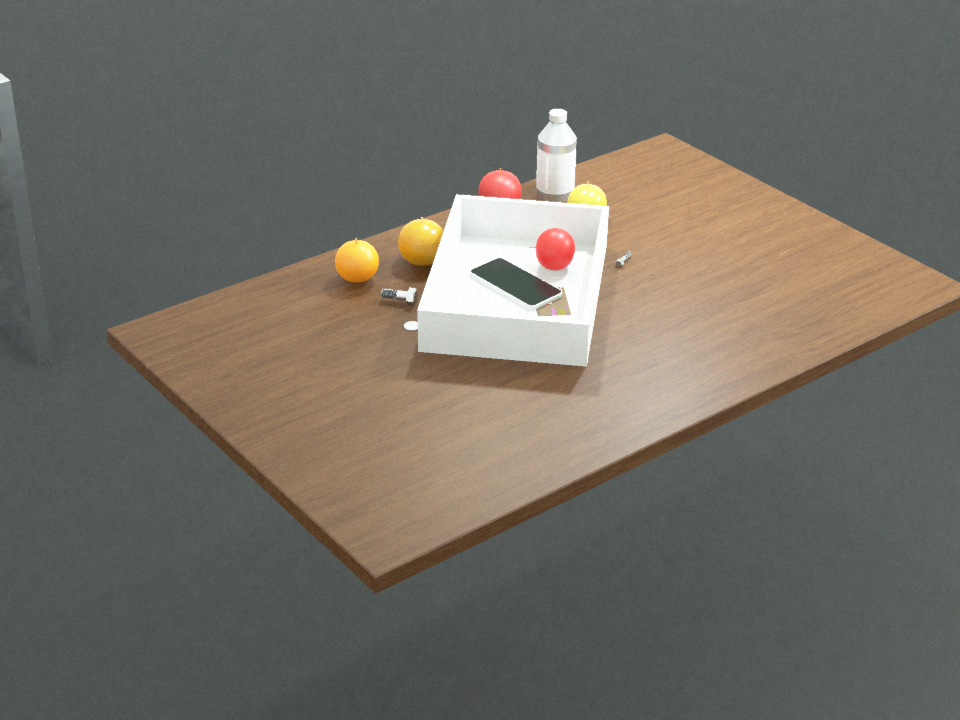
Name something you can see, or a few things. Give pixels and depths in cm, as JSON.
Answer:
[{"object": "bolt", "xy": [401, 295], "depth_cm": 266.4}]

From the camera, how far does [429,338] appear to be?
2541mm

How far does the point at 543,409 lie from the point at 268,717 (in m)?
0.997

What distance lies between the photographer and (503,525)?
223.3 cm

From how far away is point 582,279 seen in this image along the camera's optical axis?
2.739 meters

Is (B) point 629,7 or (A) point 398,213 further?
(B) point 629,7

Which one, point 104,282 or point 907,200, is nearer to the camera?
point 104,282

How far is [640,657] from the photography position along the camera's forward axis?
3218 millimetres

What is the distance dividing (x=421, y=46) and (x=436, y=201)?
1139 millimetres

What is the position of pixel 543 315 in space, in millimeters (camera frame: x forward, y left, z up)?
(2642, -101, 71)

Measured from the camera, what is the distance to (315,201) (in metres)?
4.772

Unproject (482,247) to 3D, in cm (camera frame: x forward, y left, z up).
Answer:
(282.5, -0.4, 19.1)

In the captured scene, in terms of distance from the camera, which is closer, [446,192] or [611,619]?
[611,619]

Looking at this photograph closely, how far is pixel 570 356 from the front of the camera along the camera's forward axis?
8.274ft

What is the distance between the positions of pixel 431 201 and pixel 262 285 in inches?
82.68

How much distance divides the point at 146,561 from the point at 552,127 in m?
1.274

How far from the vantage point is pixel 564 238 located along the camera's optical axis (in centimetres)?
272.4

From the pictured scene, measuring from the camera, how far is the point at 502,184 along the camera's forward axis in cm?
289.2
